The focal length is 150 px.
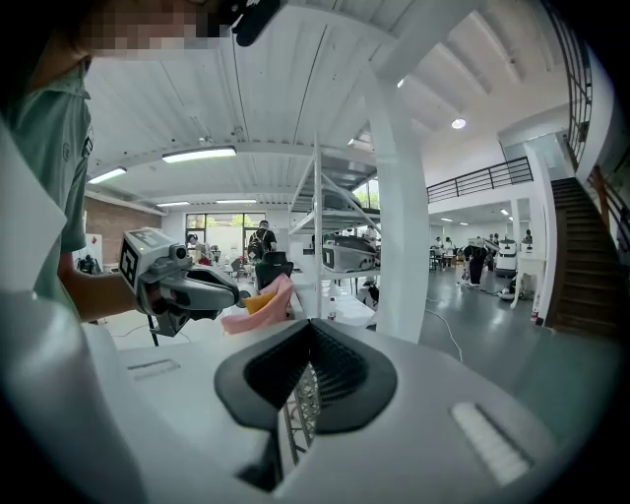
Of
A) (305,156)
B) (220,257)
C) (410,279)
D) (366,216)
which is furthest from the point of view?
(220,257)

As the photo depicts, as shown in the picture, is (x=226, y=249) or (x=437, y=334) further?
(x=226, y=249)

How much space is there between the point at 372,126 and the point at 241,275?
5.21 metres

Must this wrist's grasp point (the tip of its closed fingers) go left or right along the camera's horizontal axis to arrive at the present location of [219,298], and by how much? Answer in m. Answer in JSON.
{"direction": "left", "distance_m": 0.110}

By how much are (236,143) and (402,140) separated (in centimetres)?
245.8

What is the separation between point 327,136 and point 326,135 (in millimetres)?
25

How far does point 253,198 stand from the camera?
470.7cm

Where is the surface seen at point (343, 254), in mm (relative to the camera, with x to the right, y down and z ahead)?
(214, 44, 1035)

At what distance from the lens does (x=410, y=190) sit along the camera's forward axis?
0.79 metres

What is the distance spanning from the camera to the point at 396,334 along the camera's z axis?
80.0cm

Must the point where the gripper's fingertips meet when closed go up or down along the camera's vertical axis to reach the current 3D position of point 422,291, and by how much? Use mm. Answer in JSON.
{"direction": "down", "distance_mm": 236}

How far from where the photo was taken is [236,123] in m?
1.60

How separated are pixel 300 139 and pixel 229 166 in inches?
71.47

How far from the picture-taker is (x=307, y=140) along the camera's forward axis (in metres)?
2.15

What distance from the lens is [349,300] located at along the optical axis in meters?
1.53

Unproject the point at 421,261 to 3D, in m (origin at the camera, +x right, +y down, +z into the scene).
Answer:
(0.691, 0.084, 0.820)

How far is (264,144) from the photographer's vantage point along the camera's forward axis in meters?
2.12

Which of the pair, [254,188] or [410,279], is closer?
[410,279]

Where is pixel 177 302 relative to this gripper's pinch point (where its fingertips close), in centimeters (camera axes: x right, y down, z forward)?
(-16.6, 1.7, 4.0)

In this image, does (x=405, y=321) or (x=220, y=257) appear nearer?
(x=405, y=321)

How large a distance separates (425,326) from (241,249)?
5410mm

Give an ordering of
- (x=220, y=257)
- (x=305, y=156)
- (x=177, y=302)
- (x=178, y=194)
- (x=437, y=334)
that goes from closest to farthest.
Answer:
(x=177, y=302) → (x=437, y=334) → (x=305, y=156) → (x=178, y=194) → (x=220, y=257)

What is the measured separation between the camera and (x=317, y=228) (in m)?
0.92

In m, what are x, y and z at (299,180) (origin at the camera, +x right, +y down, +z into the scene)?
(-0.358, -1.865, 3.892)

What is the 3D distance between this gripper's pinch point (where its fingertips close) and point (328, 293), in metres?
1.74

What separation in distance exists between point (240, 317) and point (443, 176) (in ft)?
25.77

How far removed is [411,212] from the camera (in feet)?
2.60
